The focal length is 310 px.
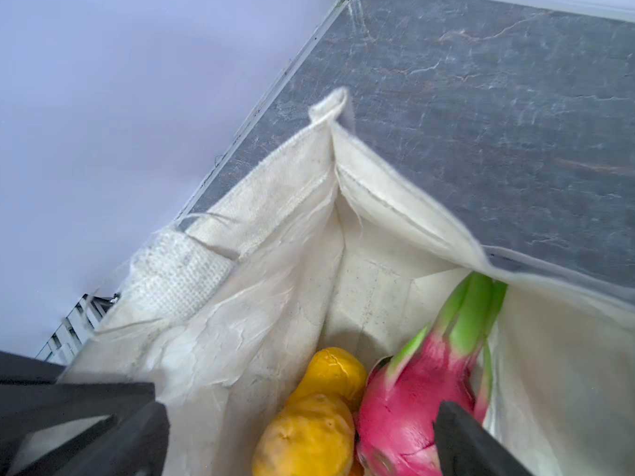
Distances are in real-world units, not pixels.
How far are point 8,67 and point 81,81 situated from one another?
2.69 inches

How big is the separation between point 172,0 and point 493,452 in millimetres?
535

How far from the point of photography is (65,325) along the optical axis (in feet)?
1.667

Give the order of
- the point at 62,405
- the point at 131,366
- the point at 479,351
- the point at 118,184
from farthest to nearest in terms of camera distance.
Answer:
1. the point at 118,184
2. the point at 479,351
3. the point at 131,366
4. the point at 62,405

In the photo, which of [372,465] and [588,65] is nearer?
[372,465]

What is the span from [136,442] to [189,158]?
20.79 inches

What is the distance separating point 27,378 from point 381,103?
469 mm

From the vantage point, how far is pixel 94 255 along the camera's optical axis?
49.7cm

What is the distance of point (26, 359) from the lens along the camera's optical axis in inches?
5.03

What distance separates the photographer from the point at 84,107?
0.391 m

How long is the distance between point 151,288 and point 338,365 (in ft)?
0.718

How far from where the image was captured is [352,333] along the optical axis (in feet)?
1.200

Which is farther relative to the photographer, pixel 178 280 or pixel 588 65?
pixel 588 65

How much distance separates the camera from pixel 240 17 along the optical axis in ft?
1.620

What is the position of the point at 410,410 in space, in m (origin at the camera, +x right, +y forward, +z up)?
(0.067, 0.231, -0.117)

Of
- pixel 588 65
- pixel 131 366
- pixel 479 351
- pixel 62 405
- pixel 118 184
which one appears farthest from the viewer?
pixel 118 184

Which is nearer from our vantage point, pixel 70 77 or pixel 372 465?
pixel 372 465

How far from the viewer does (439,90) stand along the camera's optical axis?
443mm

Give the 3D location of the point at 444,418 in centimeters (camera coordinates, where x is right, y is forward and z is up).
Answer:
(3.6, 9.2, -4.8)

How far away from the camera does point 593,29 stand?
1.336 ft

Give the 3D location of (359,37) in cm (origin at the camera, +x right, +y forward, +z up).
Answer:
(6.7, 53.1, 31.3)

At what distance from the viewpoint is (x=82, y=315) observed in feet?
1.659

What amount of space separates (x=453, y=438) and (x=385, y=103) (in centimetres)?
44.9
